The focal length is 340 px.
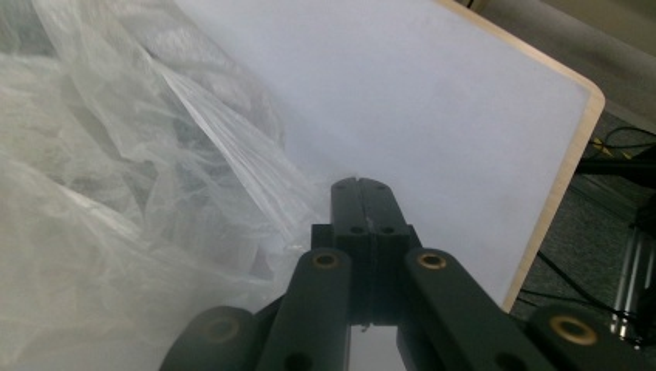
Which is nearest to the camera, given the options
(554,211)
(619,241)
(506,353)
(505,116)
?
(506,353)

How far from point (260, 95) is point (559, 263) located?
1097 millimetres

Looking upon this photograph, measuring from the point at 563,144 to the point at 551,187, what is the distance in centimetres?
4.5

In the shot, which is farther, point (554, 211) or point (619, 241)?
point (619, 241)

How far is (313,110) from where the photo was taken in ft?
0.744

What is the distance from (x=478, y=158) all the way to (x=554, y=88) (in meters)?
0.115

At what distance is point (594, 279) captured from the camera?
977 millimetres

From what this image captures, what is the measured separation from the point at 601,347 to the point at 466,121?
8.42 inches

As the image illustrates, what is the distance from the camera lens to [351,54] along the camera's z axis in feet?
0.844

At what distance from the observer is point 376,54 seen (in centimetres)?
26.1

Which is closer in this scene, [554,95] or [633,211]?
[554,95]

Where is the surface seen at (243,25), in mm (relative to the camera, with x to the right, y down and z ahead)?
(-63, -123, 256)

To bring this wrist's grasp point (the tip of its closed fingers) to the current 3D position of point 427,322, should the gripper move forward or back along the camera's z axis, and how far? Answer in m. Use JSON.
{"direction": "back", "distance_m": 0.053}

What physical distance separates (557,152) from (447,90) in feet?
0.298

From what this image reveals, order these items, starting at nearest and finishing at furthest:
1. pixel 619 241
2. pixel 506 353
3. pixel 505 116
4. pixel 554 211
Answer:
1. pixel 506 353
2. pixel 554 211
3. pixel 505 116
4. pixel 619 241

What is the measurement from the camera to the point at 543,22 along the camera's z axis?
1477 mm

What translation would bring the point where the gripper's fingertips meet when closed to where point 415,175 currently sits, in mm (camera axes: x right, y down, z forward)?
(48, -15, 102)

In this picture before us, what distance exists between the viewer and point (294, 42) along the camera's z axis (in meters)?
0.255

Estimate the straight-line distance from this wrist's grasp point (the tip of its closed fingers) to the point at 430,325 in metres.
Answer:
0.057

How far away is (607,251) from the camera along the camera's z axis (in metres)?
1.022

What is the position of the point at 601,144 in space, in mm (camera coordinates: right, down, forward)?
(997, -153, 1209)

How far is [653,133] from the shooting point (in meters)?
1.277

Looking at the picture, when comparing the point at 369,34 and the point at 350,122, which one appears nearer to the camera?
the point at 350,122

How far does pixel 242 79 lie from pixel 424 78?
5.37 inches

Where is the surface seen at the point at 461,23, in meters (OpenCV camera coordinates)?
(0.120, -0.145, 0.297)

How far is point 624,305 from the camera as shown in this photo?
0.942 metres

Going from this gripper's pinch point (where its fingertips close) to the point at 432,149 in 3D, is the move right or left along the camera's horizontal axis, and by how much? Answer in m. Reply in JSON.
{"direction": "right", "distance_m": 0.062}
